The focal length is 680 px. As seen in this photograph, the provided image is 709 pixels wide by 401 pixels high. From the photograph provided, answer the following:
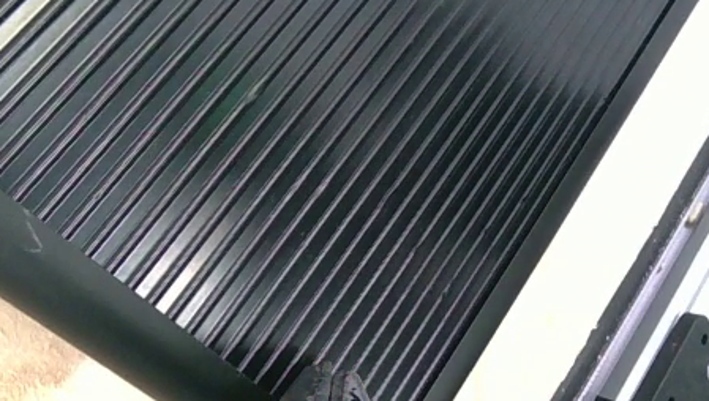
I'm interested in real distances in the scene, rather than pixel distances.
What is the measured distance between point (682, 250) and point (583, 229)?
3.92 inches

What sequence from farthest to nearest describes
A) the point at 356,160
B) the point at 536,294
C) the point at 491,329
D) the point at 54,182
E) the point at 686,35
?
the point at 686,35 > the point at 536,294 > the point at 491,329 > the point at 356,160 > the point at 54,182

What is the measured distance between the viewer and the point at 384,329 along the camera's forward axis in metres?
0.16

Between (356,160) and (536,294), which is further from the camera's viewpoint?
(536,294)

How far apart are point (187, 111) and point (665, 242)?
0.31 meters

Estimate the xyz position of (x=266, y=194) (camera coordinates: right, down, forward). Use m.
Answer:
(-0.018, -0.001, 0.140)

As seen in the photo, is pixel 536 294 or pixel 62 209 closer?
pixel 62 209

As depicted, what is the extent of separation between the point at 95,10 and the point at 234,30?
26mm

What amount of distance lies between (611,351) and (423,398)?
0.653 ft

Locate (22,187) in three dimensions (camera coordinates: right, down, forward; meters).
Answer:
(-0.055, -0.002, 0.114)

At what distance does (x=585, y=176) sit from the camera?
19.9 cm

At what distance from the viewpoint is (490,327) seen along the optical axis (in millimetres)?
179

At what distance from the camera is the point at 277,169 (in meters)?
0.14

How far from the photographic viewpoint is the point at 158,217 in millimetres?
127

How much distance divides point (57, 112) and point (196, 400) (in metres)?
0.06

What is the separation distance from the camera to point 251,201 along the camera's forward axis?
138 millimetres

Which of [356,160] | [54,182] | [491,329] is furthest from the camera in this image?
[491,329]

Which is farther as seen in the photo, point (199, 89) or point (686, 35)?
point (686, 35)

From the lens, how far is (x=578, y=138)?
19.5cm

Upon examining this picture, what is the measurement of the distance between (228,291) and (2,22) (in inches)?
2.39

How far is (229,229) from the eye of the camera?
0.14 metres

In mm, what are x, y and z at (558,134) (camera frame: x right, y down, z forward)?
(56, -18, 190)

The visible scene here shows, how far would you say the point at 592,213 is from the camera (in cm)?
30.4
